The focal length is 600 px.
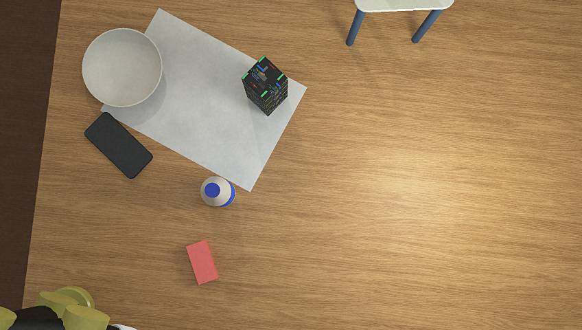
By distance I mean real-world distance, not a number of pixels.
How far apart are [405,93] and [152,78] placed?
23.49 inches

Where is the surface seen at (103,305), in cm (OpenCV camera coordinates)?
(-43.0, 32.1, 136.7)

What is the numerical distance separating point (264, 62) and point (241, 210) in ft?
1.193

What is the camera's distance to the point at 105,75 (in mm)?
1403

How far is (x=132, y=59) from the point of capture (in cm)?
140.9

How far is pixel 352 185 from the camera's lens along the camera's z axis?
4.579ft

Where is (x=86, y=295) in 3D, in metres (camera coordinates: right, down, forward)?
(-0.460, 0.292, 1.341)

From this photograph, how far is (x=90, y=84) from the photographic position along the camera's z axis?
137.5cm

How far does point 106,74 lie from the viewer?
140.4 cm

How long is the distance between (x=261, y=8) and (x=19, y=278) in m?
1.275

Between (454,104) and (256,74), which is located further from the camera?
(454,104)

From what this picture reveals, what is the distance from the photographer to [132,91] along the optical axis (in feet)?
4.599

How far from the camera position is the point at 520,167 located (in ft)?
4.605

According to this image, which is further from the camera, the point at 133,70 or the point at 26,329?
the point at 133,70

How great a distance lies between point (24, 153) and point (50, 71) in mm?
295

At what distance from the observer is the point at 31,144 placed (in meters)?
2.048

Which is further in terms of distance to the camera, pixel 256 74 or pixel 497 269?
pixel 497 269
